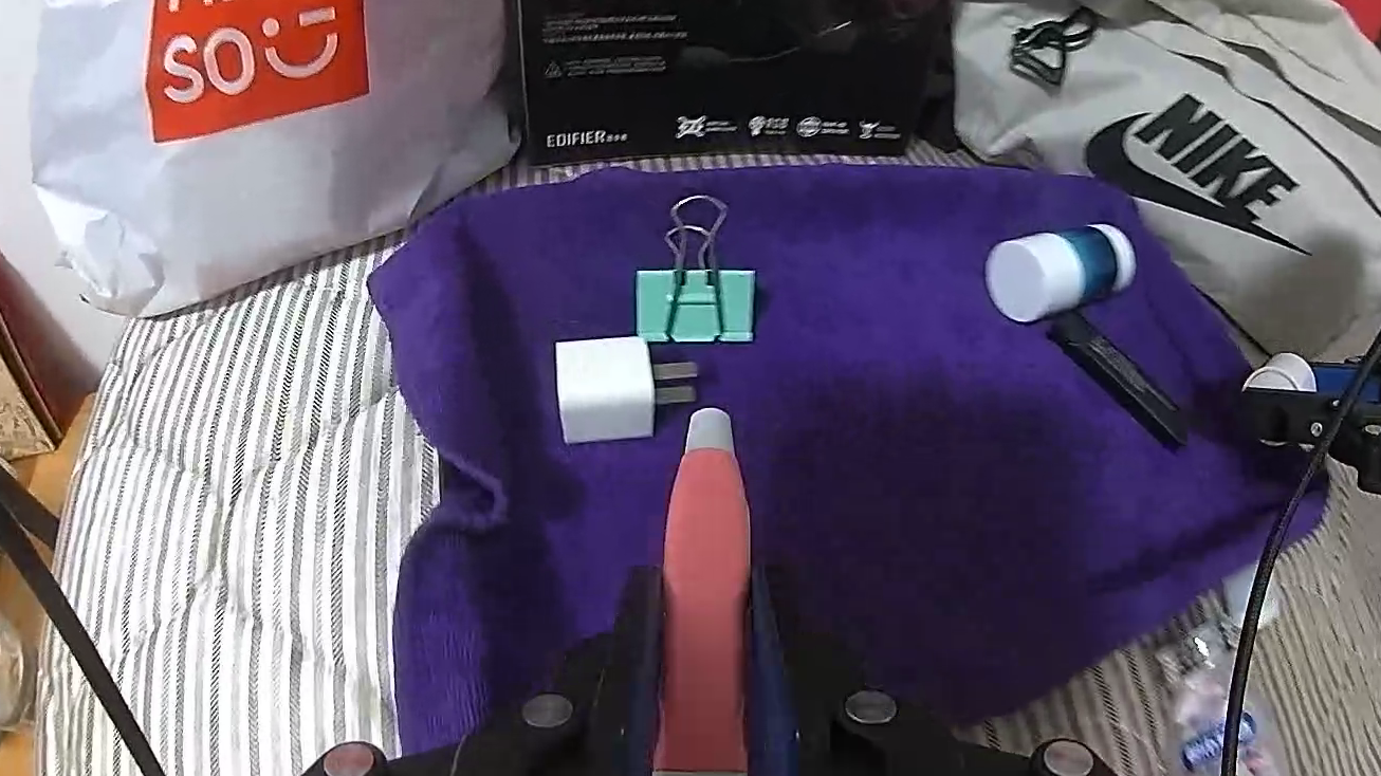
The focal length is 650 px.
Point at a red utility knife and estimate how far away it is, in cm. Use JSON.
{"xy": [705, 593], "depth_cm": 11.4}
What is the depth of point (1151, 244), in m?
0.271
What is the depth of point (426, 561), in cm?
14.3
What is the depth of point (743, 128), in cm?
31.1
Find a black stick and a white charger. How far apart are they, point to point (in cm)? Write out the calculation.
Black stick: pixel (1116, 376), depth ≈ 23.8 cm
White charger: pixel (604, 389), depth ≈ 19.2 cm
Offset across the image ≈ 20.7 cm
Depth offset = 23.8 - 19.2 = 4.6 cm
Total distance = √(offset across the image² + depth offset²) = √(20.7² + 4.6²) = 21.2 cm
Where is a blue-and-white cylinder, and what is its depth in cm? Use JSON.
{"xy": [1061, 275], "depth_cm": 24.1}
